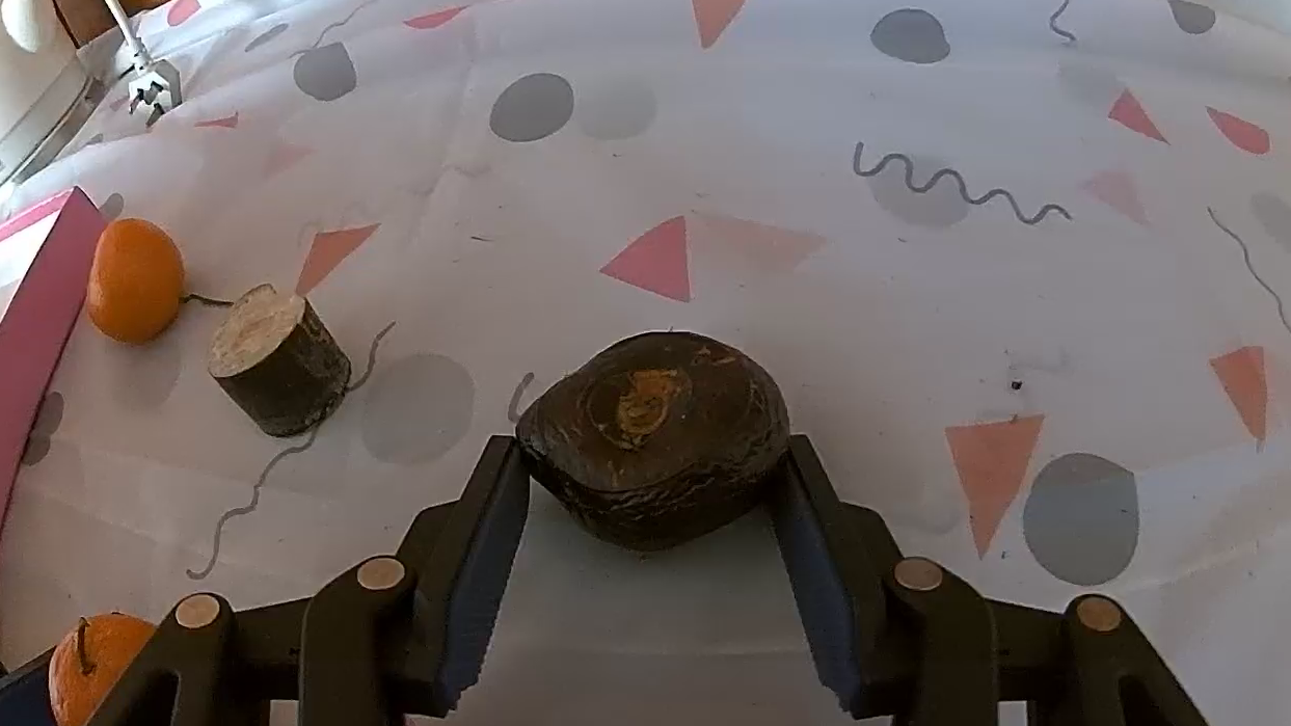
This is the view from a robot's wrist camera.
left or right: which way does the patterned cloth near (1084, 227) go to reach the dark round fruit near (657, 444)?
left
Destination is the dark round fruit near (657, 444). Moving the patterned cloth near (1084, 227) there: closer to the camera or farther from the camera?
closer
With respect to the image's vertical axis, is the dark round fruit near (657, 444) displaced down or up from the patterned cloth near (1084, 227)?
down
